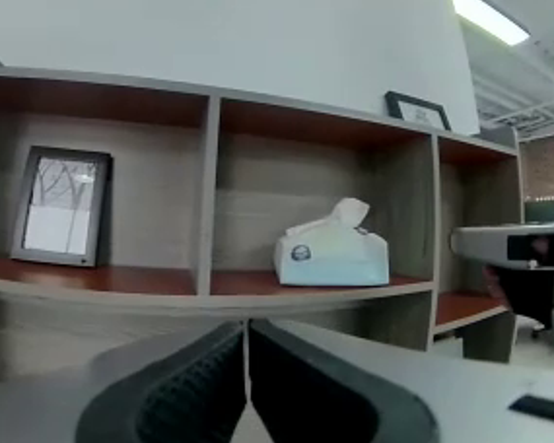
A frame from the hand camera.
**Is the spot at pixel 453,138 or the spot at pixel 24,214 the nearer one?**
the spot at pixel 24,214

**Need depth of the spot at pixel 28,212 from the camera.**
about 11.6 inches

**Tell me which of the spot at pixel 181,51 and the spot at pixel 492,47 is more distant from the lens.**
the spot at pixel 492,47

